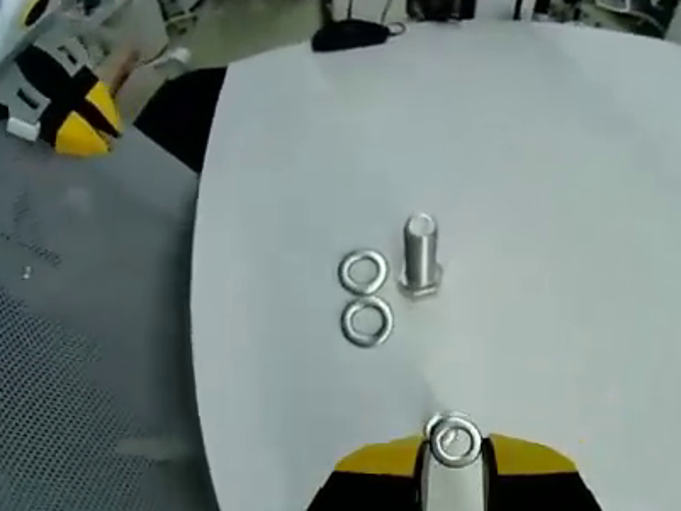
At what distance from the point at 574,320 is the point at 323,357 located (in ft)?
0.58

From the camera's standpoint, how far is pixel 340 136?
0.35m

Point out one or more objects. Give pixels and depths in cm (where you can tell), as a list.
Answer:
- stud (418, 252): 19.8 cm
- washer (455, 440)
- white table (637, 247): 22.4 cm
- grey mesh chair (26, 382)

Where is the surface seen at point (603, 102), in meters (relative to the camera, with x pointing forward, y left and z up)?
(0.332, -0.311, 0.205)

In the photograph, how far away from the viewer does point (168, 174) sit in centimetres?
33.1

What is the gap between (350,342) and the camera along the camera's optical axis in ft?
0.76

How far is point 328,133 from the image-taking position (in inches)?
13.86

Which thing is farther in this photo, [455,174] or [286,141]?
[286,141]

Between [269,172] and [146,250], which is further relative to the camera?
[269,172]

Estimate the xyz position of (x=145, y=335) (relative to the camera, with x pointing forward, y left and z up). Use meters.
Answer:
(0.262, 0.167, -0.060)

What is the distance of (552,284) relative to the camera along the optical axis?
0.22 meters

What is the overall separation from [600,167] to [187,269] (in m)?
0.41

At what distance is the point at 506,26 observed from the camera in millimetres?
467

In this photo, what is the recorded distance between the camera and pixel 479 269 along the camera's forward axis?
242 millimetres

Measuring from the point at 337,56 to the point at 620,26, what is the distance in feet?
11.40

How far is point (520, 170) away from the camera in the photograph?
0.938 ft

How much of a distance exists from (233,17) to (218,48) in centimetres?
85.6

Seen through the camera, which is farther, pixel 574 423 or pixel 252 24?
pixel 252 24
